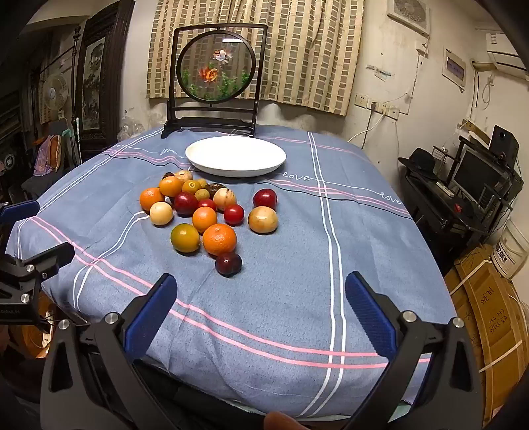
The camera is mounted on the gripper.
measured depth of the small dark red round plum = 23 cm
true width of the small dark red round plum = 3 cm
